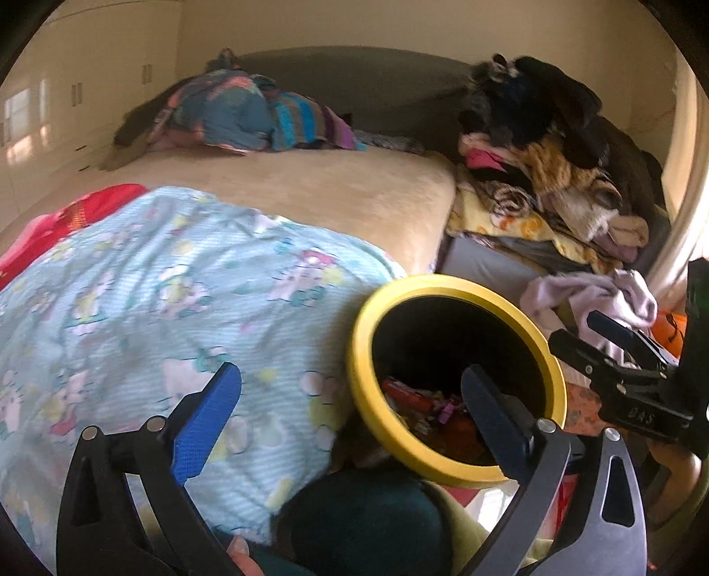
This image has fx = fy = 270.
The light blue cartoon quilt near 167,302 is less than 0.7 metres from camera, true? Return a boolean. true
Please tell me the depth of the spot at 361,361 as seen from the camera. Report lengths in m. 0.231 metres, roughly.
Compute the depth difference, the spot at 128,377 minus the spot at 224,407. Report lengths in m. I'd say 0.105 metres.
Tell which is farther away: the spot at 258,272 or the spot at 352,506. The spot at 258,272, by depth.
